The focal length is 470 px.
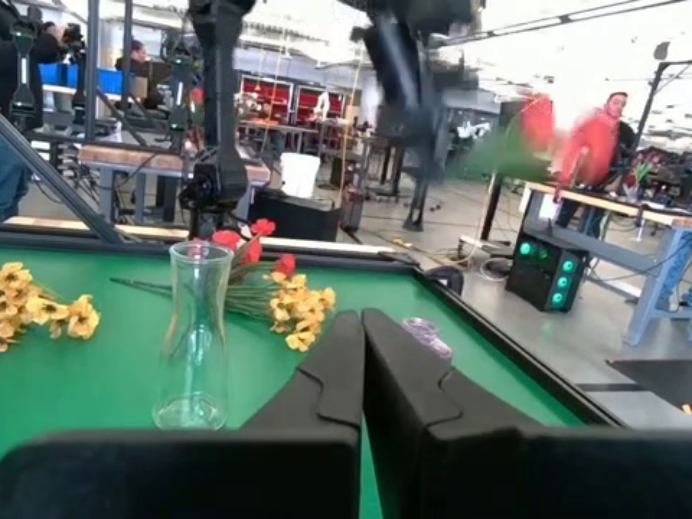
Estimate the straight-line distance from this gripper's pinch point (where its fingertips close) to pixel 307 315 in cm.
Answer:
45.2

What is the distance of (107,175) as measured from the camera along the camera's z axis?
2175mm

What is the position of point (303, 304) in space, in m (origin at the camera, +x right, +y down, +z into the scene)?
(-0.052, 0.054, 0.559)

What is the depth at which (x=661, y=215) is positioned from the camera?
3.096m

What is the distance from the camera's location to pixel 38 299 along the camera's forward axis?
446 mm

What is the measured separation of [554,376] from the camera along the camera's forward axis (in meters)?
0.539

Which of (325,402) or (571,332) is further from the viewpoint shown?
(571,332)

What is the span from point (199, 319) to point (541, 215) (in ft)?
13.758

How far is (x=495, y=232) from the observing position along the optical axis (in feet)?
16.973

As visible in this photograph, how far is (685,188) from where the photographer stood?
3351mm

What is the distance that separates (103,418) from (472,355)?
0.419 meters

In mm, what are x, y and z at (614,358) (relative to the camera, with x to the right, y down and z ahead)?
(1644, 608, 3006)

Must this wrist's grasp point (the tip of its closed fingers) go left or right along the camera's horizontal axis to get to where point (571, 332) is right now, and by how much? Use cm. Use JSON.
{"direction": "right", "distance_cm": 153.0}

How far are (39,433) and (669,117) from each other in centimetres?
461.4

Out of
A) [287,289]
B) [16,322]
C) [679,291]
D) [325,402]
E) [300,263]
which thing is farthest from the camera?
[679,291]

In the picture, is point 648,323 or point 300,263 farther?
point 648,323

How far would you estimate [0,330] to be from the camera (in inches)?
16.67

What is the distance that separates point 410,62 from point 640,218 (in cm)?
329.6

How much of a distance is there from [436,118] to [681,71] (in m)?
4.179

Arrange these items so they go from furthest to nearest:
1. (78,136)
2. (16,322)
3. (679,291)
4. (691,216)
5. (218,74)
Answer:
(679,291), (691,216), (78,136), (218,74), (16,322)

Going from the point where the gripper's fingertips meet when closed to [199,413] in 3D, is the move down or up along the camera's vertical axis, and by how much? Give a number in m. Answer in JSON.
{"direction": "down", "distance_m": 0.106}

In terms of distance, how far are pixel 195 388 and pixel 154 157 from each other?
2.150 meters

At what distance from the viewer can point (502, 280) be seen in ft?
14.102

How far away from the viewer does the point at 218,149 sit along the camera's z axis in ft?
2.257

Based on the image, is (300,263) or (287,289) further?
(300,263)

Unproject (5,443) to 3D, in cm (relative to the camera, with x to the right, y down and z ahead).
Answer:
(-24.8, 13.4, 31.8)

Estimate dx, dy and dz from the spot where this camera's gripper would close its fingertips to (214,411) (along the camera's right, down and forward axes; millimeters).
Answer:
(-111, 108, 271)
